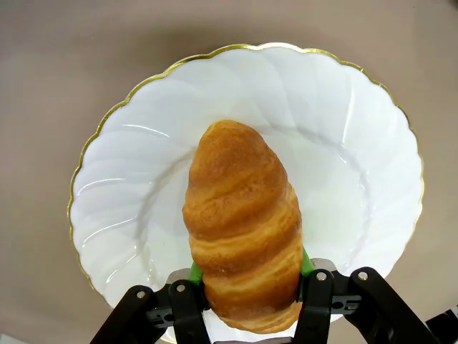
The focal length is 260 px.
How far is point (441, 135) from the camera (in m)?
0.137
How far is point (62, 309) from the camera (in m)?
0.178
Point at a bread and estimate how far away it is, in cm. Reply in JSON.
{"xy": [243, 222], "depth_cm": 9.8}
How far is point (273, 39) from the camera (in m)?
0.106
